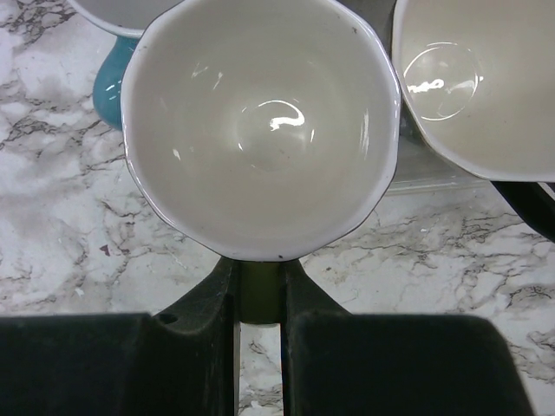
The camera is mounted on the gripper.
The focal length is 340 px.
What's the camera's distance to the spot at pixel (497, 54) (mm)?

192 mm

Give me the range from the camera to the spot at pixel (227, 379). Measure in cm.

7.7 cm

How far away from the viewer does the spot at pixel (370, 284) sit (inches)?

9.2 in

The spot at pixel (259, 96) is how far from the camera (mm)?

117 mm

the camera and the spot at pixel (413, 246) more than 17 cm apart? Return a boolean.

true

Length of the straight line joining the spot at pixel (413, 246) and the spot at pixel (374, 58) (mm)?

159 mm

